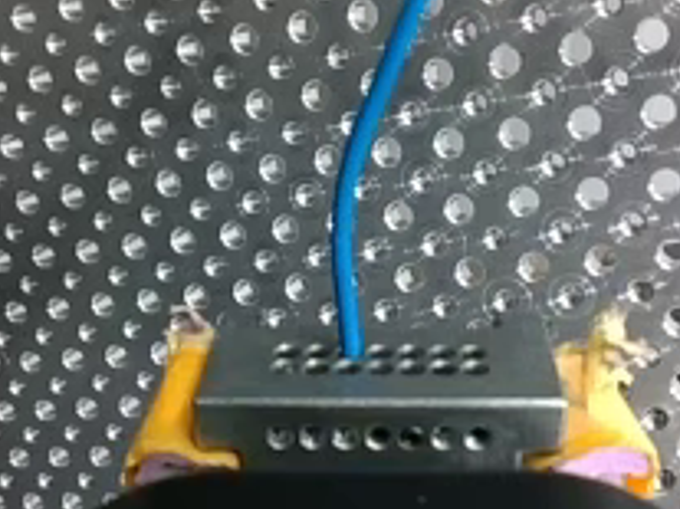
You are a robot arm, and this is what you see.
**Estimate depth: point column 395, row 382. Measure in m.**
It's 0.111 m away.

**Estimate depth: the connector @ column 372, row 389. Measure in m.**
It's 0.110 m away.

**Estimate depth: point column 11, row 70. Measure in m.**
It's 0.346 m away.

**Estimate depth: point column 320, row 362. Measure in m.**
It's 0.116 m away.

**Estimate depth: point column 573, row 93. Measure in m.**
It's 0.275 m away.

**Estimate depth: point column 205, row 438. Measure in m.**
It's 0.112 m away.

